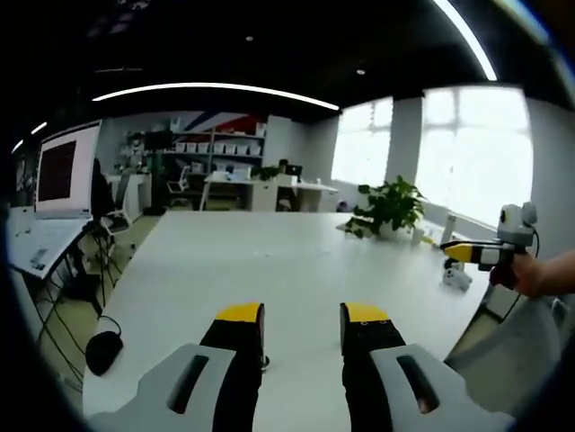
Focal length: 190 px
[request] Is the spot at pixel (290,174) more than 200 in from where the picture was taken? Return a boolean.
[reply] false
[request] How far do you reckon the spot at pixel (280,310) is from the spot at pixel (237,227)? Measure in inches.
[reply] 23.8 in
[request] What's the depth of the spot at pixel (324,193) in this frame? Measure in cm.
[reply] 335.1 cm
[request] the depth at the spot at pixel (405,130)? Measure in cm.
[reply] 241.8 cm
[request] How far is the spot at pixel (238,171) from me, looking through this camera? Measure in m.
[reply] 3.246 m
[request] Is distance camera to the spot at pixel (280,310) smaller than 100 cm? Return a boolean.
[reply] true
